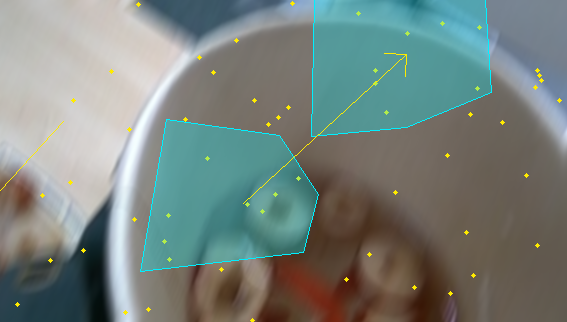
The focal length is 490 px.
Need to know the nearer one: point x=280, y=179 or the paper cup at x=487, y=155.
The paper cup at x=487, y=155.
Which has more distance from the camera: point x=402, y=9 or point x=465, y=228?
Point x=402, y=9.
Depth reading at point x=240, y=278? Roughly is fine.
11cm.
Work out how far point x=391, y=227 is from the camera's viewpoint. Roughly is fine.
14cm.
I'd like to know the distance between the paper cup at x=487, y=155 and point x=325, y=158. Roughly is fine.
5cm.
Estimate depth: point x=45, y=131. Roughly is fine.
39cm.
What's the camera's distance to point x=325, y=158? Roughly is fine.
14cm.
